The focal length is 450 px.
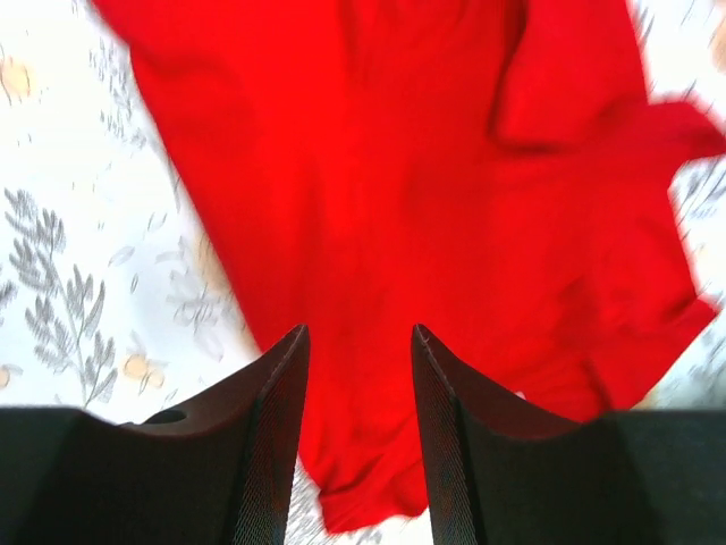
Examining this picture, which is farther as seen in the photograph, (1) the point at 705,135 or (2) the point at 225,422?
(1) the point at 705,135

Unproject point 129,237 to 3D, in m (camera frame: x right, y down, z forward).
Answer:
(-0.109, -0.018, 0.207)

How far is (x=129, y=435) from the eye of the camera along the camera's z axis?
42mm

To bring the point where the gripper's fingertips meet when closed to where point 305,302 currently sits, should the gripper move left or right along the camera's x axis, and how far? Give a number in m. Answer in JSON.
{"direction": "left", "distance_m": 0.028}

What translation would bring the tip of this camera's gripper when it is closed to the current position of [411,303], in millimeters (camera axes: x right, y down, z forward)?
(27, -5, 91)

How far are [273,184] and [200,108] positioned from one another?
0.046m

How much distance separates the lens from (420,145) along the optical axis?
0.741ft

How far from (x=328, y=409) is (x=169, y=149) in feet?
0.492

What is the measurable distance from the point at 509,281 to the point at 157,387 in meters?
0.195

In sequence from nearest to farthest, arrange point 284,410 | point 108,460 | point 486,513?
point 108,460 < point 486,513 < point 284,410

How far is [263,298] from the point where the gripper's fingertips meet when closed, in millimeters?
87

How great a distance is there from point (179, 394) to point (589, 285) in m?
0.236

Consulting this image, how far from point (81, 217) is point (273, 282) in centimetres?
9.1

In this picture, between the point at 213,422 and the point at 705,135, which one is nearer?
the point at 213,422

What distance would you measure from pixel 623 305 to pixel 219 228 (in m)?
0.237

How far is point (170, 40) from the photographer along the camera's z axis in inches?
7.47

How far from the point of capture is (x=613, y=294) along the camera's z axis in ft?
0.872

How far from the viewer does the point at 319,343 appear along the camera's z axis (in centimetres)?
23.1

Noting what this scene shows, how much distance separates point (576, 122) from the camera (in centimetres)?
23.7

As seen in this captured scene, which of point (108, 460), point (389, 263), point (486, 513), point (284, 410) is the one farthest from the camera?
point (389, 263)

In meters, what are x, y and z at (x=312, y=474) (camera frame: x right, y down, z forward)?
(-0.027, 0.105, 0.237)

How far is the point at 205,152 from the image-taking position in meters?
0.203

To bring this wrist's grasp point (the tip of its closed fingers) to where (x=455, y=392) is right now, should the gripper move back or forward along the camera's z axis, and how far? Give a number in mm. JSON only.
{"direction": "back", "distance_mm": 60}

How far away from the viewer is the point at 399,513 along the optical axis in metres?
0.248

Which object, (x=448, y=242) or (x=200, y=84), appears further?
(x=448, y=242)

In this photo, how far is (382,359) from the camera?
24.2cm

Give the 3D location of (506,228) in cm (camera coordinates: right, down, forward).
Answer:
(7.8, -2.6, 24.2)
